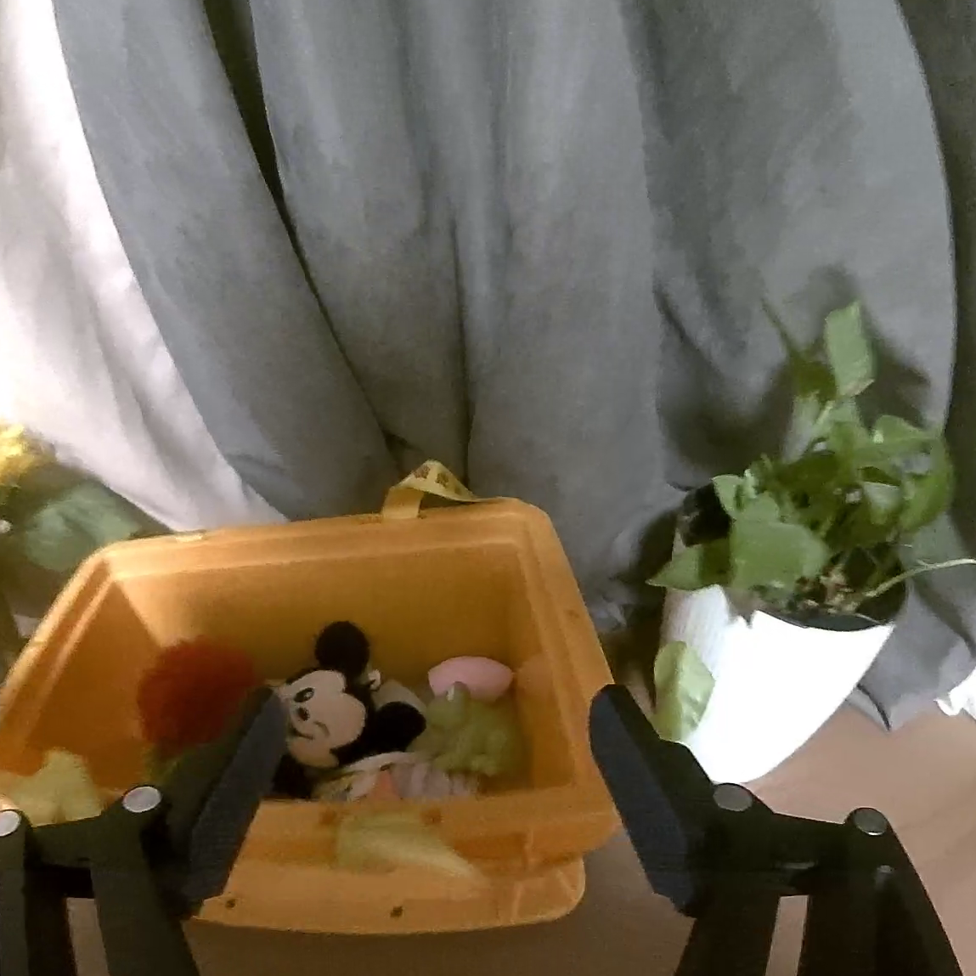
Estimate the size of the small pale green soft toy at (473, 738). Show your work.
Real span: about 6.1 cm
Edges: (425, 714), (523, 763)
Apparent span = sqrt((523 - 425)^2 + (763 - 714)^2) = 110 px
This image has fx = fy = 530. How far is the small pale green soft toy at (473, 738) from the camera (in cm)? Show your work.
Distance = focal length * real span / apparent span = 530 * 6.1 / 110 = 29.4 cm
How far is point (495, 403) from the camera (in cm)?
28.6
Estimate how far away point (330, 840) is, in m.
0.143
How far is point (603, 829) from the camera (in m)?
0.153
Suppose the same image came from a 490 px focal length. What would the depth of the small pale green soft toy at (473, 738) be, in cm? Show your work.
Distance = focal length * real span / apparent span = 490 * 6.1 / 110 = 27.2 cm
